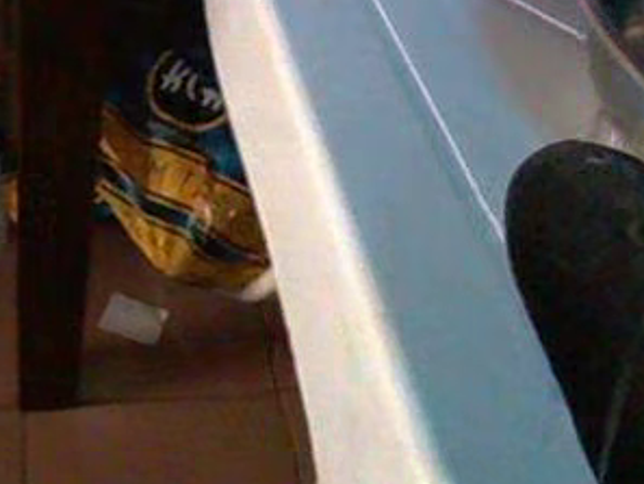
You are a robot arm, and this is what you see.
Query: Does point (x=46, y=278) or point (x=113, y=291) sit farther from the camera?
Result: point (x=113, y=291)
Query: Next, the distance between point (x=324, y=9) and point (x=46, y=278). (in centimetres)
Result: 54.8
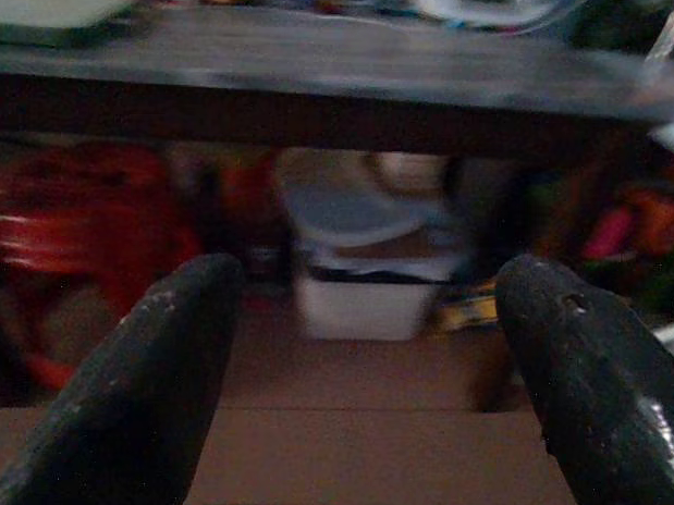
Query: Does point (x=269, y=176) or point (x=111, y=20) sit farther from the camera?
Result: point (x=269, y=176)
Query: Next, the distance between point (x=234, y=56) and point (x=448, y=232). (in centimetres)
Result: 62.0
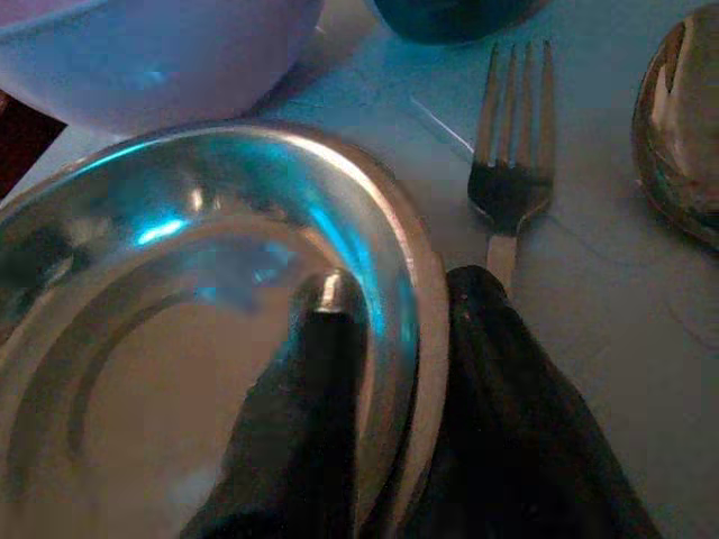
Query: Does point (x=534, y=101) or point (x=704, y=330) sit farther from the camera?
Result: point (x=534, y=101)
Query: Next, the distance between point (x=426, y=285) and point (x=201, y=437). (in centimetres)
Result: 7.2
